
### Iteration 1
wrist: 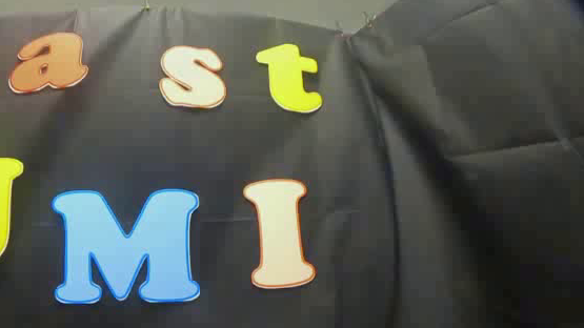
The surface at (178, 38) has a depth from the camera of 98.1cm.

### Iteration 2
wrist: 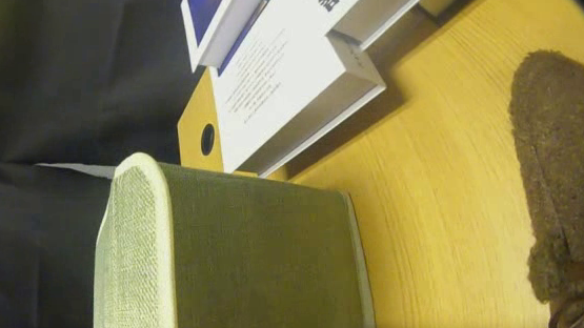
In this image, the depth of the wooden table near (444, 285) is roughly 18.7cm.
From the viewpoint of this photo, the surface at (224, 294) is 16.4cm away.
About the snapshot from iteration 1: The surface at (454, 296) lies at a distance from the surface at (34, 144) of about 119.3cm.
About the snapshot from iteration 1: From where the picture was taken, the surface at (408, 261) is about 95.1cm away.
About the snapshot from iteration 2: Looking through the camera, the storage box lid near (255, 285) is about 17.9cm away.
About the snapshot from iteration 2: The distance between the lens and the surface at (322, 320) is 19.8cm.
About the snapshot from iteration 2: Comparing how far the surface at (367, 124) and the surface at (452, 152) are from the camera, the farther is the surface at (367, 124).
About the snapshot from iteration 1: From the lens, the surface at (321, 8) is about 189.8cm away.
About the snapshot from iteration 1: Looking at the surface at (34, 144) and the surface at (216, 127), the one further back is the surface at (216, 127).
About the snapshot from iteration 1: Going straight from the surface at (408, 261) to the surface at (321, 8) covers 165.7cm.
